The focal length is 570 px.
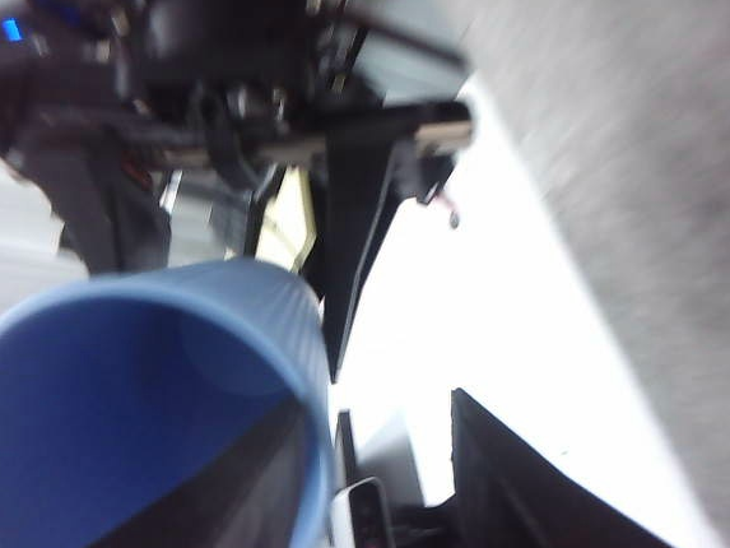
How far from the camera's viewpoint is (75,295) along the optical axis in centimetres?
11.2

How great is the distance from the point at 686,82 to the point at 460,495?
0.27m

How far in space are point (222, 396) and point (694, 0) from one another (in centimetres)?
29.8

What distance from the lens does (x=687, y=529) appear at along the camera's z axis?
25.5cm

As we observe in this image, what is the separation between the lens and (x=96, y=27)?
0.18 meters

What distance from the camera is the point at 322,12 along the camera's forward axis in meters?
0.18

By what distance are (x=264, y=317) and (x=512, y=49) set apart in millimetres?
370

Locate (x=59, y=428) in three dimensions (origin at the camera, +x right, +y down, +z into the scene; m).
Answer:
(-0.073, 0.037, 0.139)

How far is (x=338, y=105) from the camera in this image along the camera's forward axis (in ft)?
0.64

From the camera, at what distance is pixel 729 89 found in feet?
0.88

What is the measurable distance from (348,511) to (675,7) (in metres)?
0.33

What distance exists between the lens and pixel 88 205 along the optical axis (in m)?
0.19

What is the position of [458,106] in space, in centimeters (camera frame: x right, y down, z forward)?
(3.2, -5.8, 19.8)

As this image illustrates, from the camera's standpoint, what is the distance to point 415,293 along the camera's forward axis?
49.5 cm

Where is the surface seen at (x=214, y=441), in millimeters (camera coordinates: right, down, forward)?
(-48, 53, 185)

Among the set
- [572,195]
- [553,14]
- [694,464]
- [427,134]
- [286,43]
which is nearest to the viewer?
[286,43]

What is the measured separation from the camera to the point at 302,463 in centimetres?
11.5

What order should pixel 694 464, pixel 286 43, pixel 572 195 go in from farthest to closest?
pixel 572 195, pixel 694 464, pixel 286 43

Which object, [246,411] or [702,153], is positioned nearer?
[246,411]

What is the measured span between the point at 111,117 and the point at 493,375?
0.940 ft

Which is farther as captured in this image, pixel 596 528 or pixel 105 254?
pixel 105 254

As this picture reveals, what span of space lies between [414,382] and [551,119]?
23.0cm

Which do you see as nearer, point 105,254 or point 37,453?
point 37,453
